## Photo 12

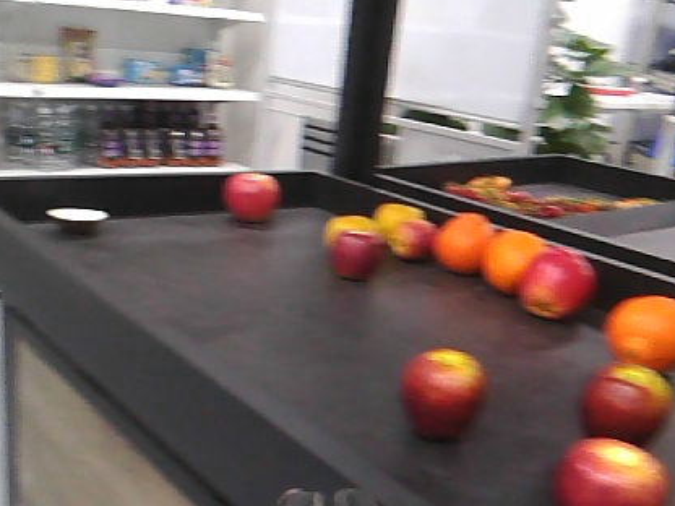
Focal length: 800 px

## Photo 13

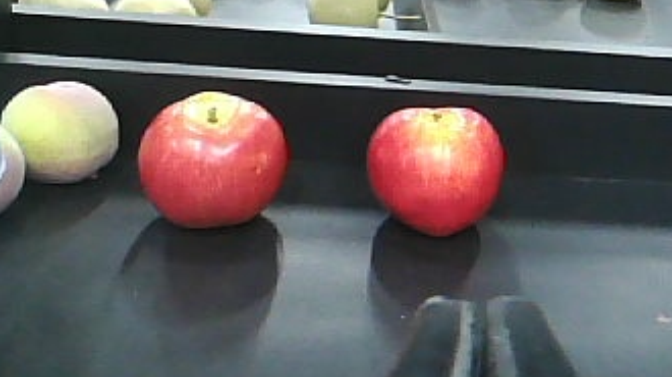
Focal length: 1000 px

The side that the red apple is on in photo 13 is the left.
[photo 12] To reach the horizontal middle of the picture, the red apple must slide left.
